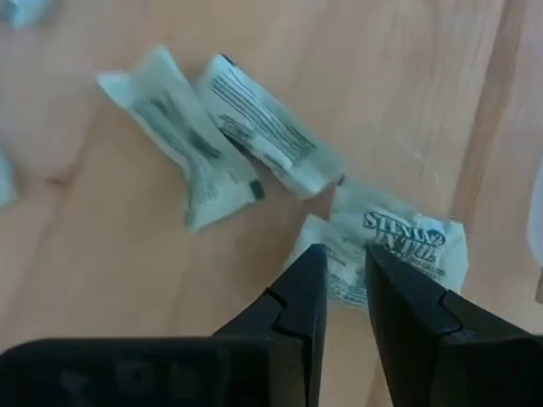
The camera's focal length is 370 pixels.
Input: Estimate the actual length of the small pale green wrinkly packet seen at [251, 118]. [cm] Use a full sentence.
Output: The estimate for the length of the small pale green wrinkly packet seen at [251, 118] is 5.6 centimetres.
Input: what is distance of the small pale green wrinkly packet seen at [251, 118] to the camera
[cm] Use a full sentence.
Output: Measured from the camera, the small pale green wrinkly packet seen at [251, 118] is 12.2 centimetres away.
